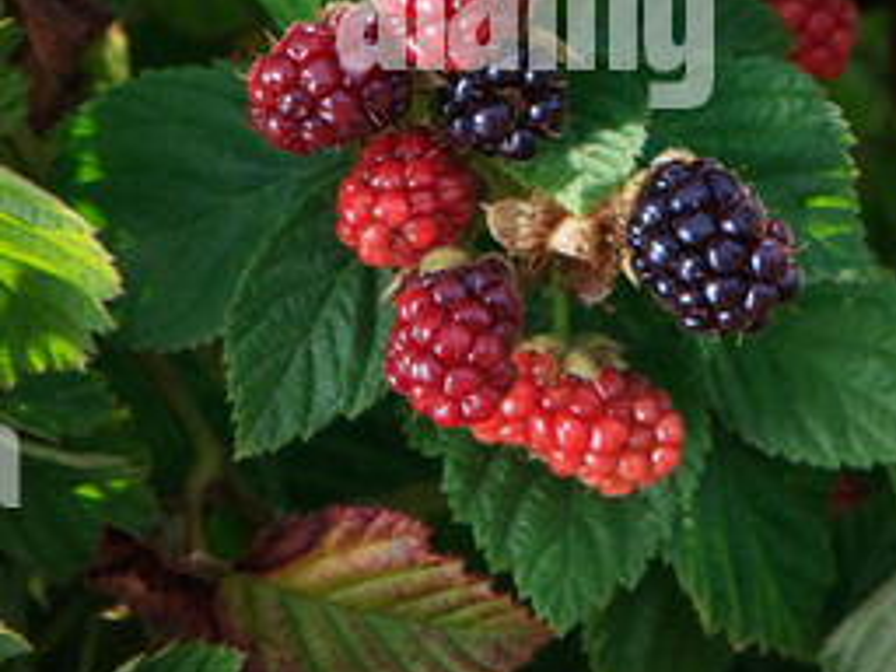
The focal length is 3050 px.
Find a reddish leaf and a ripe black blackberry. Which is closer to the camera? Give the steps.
Reddish leaf: pixel (369, 631), depth: about 40.7 cm
Ripe black blackberry: pixel (712, 250), depth: about 34.7 cm
Depths: 34.7 < 40.7
Answer: ripe black blackberry
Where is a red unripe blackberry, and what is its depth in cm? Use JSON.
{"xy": [589, 421], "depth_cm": 37.0}
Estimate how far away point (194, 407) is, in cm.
43.5
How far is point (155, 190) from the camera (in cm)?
40.4
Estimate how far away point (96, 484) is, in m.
0.406
